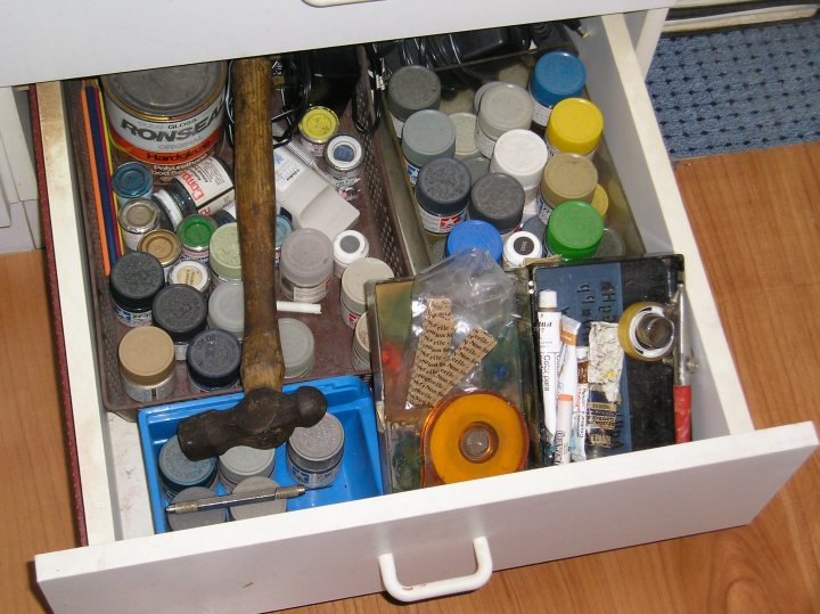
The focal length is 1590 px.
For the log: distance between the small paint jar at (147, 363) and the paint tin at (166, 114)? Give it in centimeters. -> 18.1
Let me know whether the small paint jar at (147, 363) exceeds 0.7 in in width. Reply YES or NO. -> YES
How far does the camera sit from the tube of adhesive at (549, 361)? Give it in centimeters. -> 108.2
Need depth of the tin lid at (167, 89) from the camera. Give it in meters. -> 1.144
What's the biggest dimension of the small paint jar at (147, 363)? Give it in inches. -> 2.1
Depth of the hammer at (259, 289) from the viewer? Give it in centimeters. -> 110.1
